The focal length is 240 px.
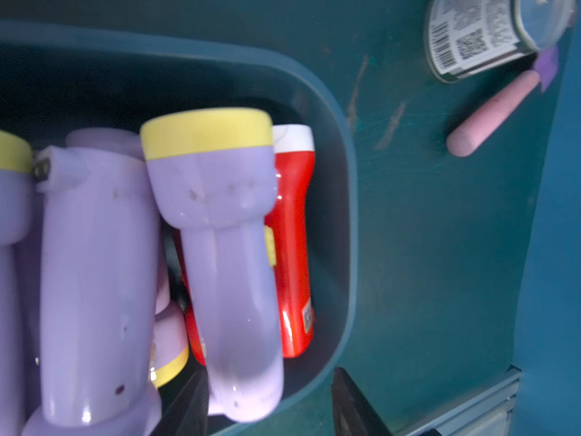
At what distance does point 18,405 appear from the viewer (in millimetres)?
74

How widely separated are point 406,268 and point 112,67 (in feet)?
0.909

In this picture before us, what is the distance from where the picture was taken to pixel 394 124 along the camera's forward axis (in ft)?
0.742

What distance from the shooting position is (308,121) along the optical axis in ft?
0.416

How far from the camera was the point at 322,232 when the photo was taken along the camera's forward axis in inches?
5.88

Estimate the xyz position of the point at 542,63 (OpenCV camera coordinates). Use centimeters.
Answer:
(25.3, -14.7, 28.0)

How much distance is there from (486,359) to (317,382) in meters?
0.376

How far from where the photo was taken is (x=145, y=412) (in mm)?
88

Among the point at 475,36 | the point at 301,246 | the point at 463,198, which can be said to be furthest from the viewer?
the point at 463,198

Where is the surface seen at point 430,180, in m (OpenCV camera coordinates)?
(0.140, -0.034, 0.261)

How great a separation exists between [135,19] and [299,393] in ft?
0.717

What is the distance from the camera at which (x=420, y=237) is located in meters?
0.268

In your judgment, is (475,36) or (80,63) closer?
(80,63)

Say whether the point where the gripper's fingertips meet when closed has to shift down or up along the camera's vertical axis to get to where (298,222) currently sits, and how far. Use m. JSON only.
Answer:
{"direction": "up", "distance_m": 0.052}

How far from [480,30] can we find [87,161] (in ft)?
0.860

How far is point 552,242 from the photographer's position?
1.181ft

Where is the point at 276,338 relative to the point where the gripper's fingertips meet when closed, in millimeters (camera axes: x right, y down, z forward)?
(2, -6, 12)

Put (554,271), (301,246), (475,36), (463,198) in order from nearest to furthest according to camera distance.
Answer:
(301,246)
(475,36)
(463,198)
(554,271)

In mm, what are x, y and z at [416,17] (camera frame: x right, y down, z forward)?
(102, -154, 219)

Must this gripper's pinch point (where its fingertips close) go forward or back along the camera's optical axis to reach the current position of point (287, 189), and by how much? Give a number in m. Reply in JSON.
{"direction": "forward", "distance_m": 0.027}

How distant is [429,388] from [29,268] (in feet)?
1.361

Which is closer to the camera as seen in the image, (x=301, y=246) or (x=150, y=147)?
(x=150, y=147)

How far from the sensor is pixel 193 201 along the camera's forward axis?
0.255ft

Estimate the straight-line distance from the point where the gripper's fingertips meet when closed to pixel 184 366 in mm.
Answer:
69

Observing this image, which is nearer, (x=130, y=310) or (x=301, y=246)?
(x=130, y=310)

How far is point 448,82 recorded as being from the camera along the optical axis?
246 millimetres

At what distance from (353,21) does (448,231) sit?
0.221 meters
